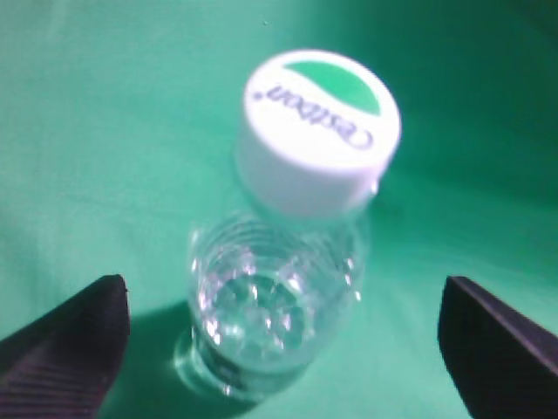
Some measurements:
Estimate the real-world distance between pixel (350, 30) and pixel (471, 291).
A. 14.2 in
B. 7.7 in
A. 14.2 in
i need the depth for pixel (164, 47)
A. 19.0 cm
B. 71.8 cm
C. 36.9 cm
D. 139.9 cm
C. 36.9 cm
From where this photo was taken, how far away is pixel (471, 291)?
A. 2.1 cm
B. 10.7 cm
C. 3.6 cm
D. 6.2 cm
B. 10.7 cm
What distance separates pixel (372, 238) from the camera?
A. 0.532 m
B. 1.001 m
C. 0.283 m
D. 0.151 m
C. 0.283 m
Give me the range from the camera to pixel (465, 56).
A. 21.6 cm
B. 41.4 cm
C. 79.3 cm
B. 41.4 cm
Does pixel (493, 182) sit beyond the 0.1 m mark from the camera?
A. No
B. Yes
B. Yes
